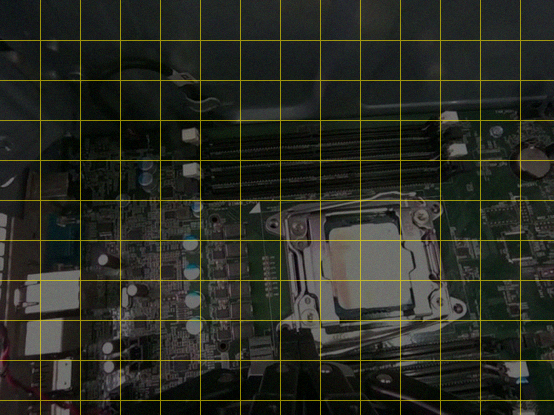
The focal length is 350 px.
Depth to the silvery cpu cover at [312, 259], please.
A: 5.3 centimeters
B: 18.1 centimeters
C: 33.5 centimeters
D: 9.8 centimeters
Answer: B
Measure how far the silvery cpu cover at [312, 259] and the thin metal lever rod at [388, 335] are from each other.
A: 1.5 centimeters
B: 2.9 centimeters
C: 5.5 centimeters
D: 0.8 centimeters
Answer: C
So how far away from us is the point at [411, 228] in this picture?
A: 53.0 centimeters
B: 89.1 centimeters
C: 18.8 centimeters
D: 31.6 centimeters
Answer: C
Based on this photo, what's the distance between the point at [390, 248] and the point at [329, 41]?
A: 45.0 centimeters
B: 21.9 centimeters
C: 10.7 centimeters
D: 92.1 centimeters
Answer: C
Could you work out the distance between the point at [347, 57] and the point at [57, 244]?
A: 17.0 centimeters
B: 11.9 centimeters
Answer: A
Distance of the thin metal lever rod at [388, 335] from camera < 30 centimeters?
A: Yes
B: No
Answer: A
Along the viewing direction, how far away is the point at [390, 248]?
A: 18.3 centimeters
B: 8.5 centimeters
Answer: A
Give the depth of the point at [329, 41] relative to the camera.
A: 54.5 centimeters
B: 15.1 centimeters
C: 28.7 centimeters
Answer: B
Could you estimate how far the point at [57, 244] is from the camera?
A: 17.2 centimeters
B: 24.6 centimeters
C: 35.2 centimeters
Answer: A
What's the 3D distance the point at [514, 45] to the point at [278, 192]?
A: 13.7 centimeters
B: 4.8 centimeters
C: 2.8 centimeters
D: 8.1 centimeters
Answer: A
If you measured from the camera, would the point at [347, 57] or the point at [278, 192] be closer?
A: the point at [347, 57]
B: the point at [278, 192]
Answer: A
